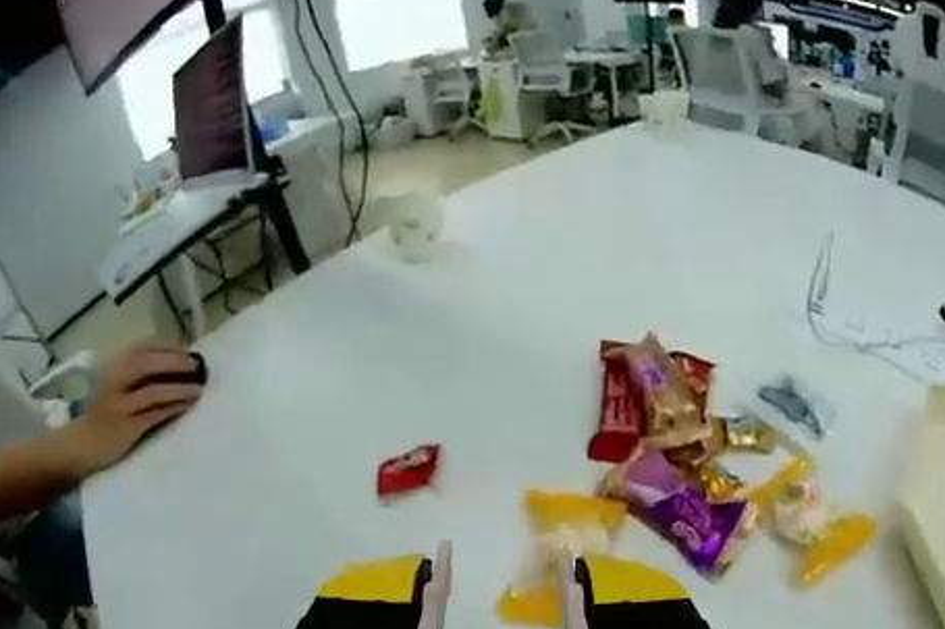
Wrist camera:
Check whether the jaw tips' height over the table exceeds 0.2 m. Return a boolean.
false

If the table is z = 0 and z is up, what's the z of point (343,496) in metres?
It's 0.000 m up.

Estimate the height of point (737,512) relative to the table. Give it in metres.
It's 0.016 m up.

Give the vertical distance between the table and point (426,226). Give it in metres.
Its height is 0.035 m.

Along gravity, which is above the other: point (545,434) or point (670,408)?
Point (670,408) is higher.

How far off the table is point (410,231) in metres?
Its height is 0.034 m.

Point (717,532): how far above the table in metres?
Its height is 0.015 m.

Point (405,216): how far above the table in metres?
It's 0.052 m up.

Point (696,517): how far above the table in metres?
Its height is 0.018 m.

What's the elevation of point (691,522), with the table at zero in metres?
It's 0.017 m up.

